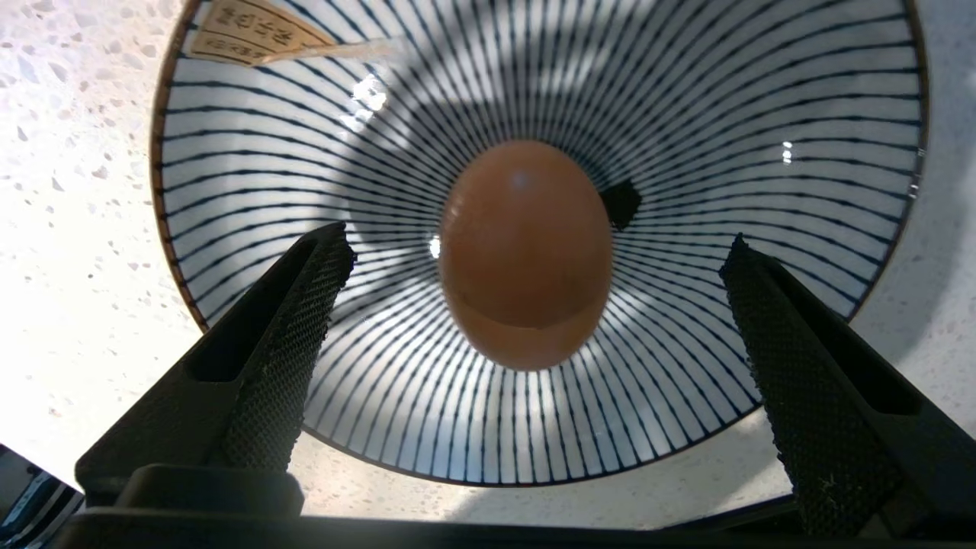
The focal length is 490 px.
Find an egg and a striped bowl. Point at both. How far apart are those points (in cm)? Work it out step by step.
Egg: pixel (527, 252), depth ≈ 10.8 cm
Striped bowl: pixel (762, 115), depth ≈ 12.4 cm
Gap across the image ≈ 7.1 cm
Depth gap = 12.4 - 10.8 = 1.6 cm
Straight-line distance = √(gap across the image² + depth gap²) = √(7.1² + 1.6²) = 7.3 cm
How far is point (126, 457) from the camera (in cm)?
6.3
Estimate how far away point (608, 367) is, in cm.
17.4
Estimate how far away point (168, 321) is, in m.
0.163
